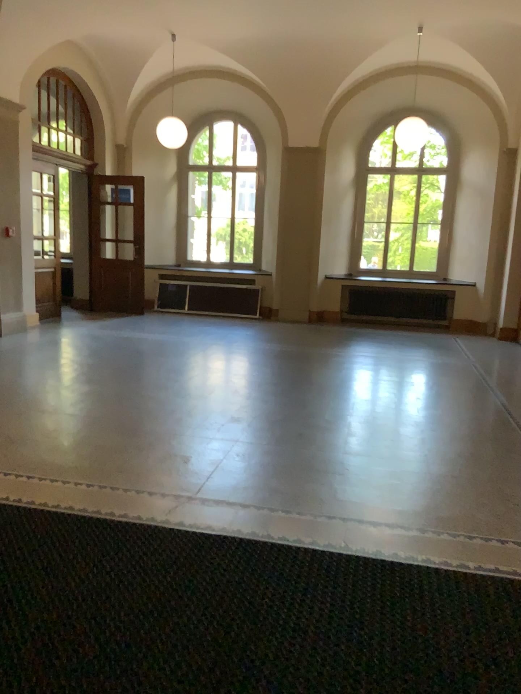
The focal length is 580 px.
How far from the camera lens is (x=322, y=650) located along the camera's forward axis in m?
2.14

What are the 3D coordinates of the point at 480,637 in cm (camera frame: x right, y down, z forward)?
(86, 116, 226)

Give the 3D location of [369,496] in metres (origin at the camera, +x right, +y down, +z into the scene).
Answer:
(0.66, 0.95, 3.51)

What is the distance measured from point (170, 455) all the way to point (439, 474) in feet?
5.99

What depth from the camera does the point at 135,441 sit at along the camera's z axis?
423 cm

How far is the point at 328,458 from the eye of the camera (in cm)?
410

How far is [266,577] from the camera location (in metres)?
2.61

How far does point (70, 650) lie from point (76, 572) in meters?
0.51

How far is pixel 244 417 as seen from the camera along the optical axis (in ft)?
16.1

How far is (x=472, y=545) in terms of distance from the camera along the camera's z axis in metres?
2.98

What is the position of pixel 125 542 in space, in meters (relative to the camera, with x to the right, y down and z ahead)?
(-0.66, 1.00, 2.86)

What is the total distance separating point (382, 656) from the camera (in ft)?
6.98

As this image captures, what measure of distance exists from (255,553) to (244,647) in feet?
2.27

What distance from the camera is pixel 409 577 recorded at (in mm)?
2666

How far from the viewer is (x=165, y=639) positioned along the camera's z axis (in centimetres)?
217

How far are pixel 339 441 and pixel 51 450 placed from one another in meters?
2.08
